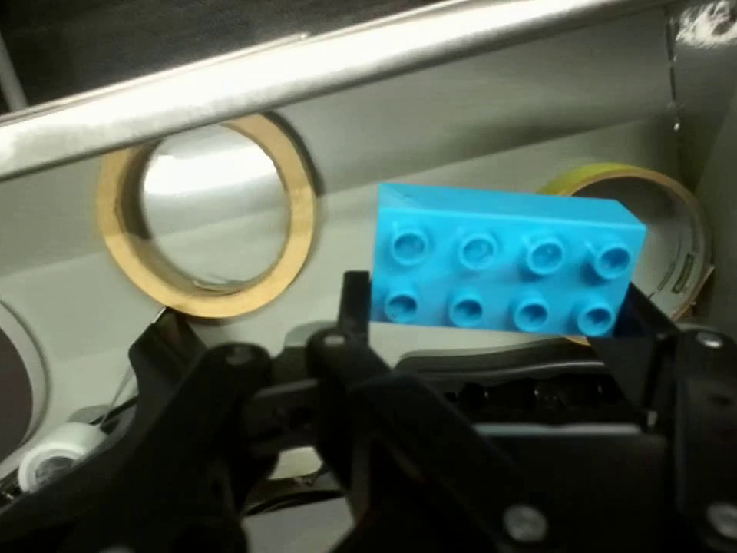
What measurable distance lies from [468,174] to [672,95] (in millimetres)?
102

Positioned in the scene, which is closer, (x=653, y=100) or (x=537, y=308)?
(x=537, y=308)

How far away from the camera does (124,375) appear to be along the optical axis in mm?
322

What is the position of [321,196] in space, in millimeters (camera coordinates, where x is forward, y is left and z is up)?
(302, 25, 43)

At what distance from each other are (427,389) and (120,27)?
1175 millimetres

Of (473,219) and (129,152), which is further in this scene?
(129,152)

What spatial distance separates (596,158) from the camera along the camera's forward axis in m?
0.283

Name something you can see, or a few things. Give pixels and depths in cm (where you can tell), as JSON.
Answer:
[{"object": "tan tape ring", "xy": [302, 223]}, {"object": "yellow tape roll", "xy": [689, 237], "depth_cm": 25.3}, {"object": "light blue brick", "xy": [505, 265], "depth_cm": 14.5}]

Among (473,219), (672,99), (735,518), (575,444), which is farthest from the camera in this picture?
(672,99)

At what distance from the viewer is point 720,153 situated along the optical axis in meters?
0.228

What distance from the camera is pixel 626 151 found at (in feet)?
0.916

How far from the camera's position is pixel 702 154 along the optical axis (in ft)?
0.807

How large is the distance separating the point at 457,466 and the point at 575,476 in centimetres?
2.2

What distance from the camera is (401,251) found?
0.145 metres

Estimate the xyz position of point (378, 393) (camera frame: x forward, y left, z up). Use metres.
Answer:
(0.095, -0.002, -0.020)

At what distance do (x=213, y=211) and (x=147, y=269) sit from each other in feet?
0.148

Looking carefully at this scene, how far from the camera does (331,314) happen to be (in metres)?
0.308

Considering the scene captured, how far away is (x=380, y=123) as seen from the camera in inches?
11.33
